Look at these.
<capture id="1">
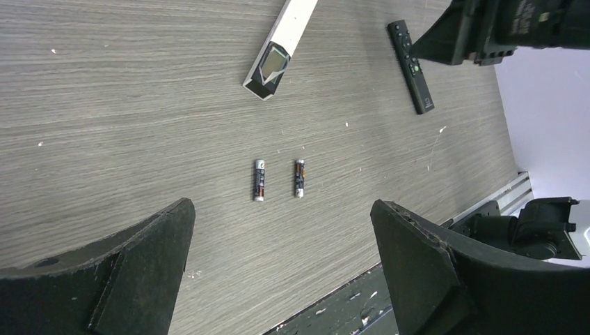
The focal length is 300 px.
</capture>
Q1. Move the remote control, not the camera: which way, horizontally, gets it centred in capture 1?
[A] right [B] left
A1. B

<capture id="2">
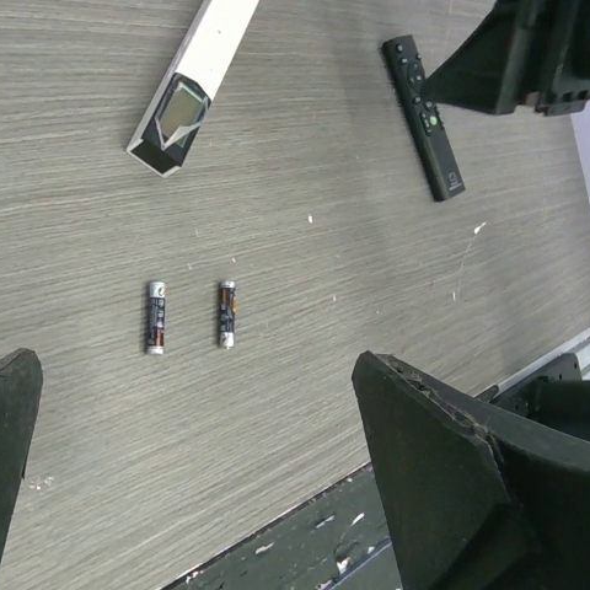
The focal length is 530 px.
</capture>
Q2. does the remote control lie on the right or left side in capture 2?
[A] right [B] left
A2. A

